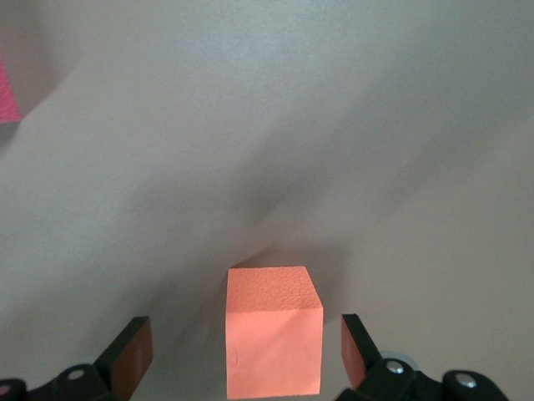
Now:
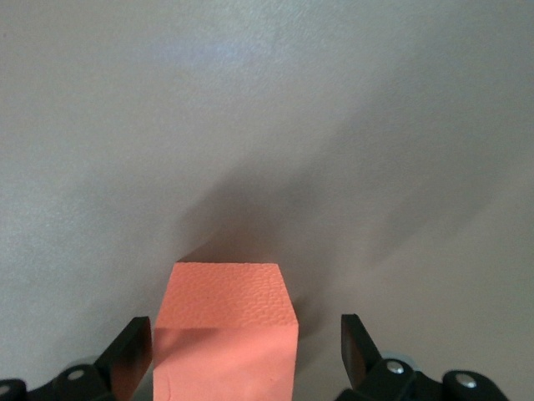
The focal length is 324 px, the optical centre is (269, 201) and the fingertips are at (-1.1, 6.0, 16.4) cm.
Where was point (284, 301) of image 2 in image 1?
[312, 292]
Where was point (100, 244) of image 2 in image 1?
[165, 249]
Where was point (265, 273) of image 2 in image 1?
[296, 274]
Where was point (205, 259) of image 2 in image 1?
[251, 266]
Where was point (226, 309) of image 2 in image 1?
[272, 300]
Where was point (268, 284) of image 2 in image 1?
[299, 281]
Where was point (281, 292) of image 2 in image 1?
[309, 287]
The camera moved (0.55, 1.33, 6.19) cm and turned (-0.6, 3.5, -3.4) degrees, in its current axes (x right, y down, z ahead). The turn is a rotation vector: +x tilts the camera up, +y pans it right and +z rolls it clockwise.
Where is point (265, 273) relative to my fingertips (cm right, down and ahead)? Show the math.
In image 1: (296, 274)
Lens distortion: small
Corrected for the turn = (296, 274) rotated by (0.6, -3.5, 3.4) degrees = (272, 271)
Disparity in x = 272 − 265 = 7 px, too small to triangulate
Depth ≈ 17.2 cm
Right of the camera = (x − centre x) × depth / focal length = (265 − 269) × 17.2 / 324 = -0.2 cm
Down from the camera = (y − centre y) × depth / focal length = (273 − 201) × 17.2 / 324 = 3.8 cm
Offset = (right, down, depth) − fingertips = (-0.2, 3.8, 17.2) − (-1.1, 6.0, 16.4) = (0.9, -2.2, 0.8) cm
Would closing now pinch that exact spot? no
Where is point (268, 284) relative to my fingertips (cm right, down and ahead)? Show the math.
In image 1: (299, 281)
Lens distortion: small
Corrected for the turn = (299, 281) rotated by (0.6, -3.5, 3.4) degrees = (274, 278)
Disparity in x = 274 − 268 = 6 px, too small to triangulate
Depth ≈ 16.0 cm
Right of the camera = (x − centre x) × depth / focal length = (268 − 269) × 16.0 / 324 = 0.0 cm
Down from the camera = (y − centre y) × depth / focal length = (284 − 201) × 16.0 / 324 = 4.1 cm
Offset = (right, down, depth) − fingertips = (0.0, 4.1, 16.0) − (-1.1, 6.0, 16.4) = (1.1, -1.9, -0.4) cm
Would closing now pinch that exact spot? no
